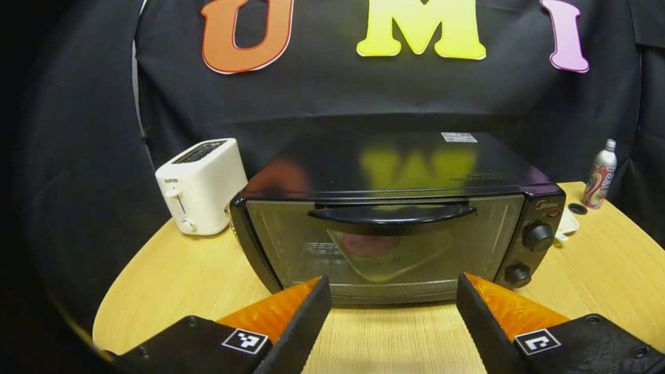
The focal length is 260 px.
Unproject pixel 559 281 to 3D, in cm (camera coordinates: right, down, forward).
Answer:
(30.4, 16.3, 22.8)

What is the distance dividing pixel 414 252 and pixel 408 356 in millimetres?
143

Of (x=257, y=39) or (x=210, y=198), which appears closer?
(x=210, y=198)

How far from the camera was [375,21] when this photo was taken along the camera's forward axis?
48.2 centimetres

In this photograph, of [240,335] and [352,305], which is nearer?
[240,335]

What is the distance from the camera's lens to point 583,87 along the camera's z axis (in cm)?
41.1

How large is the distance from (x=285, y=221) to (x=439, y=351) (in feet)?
0.744

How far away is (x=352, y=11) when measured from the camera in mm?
477

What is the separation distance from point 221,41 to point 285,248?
632 millimetres

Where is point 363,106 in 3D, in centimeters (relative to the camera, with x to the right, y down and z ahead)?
(6.6, -21.6, 57.3)

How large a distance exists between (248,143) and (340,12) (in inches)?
17.23

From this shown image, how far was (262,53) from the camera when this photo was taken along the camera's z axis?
0.543 m

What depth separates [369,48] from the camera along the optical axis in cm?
51.4

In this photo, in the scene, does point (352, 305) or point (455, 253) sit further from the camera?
point (352, 305)

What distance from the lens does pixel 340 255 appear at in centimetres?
23.3

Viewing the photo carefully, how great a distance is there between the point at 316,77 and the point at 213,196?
37.7 cm

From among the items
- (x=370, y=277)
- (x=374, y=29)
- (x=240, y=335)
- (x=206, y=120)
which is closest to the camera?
(x=240, y=335)

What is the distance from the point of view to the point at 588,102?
1.397 ft

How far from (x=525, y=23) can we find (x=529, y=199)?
641 mm

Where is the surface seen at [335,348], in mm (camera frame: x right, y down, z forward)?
(-12, 209, 240)

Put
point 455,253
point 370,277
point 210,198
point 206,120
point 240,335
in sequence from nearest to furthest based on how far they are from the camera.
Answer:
point 240,335
point 455,253
point 370,277
point 210,198
point 206,120

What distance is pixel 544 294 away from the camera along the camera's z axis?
8.69 inches

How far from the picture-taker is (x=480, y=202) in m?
0.179
